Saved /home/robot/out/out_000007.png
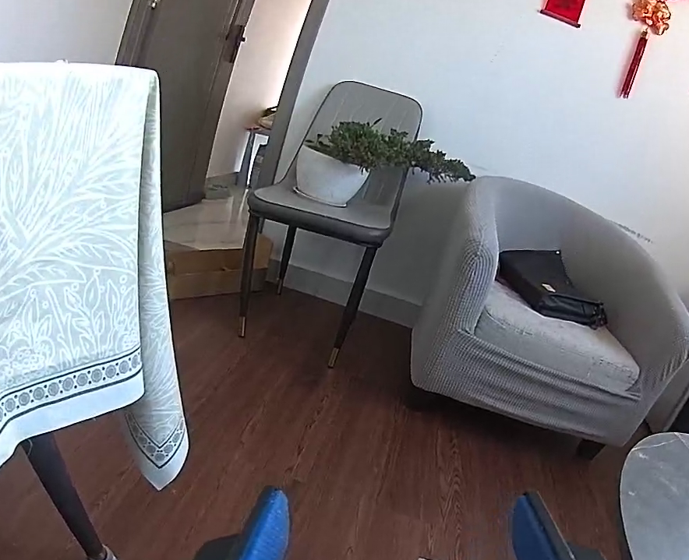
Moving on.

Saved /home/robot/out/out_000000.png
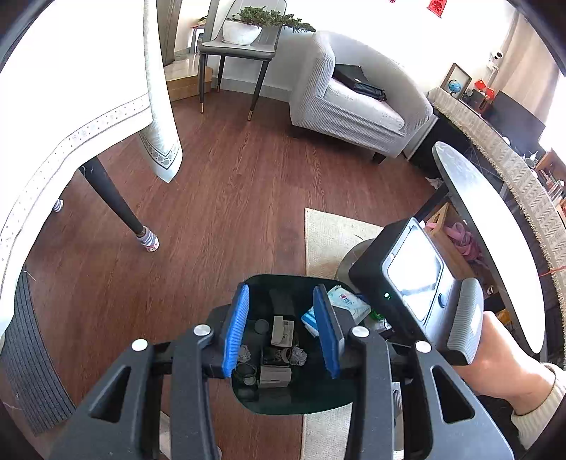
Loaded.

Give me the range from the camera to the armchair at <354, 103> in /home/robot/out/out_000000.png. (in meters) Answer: 0.86
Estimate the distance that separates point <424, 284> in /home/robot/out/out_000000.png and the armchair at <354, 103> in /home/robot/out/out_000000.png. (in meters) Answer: 1.02
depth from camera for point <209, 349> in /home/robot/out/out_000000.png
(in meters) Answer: 0.07
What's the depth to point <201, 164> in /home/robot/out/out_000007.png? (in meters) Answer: 2.66
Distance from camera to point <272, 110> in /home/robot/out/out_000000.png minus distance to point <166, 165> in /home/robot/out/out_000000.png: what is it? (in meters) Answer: 0.94
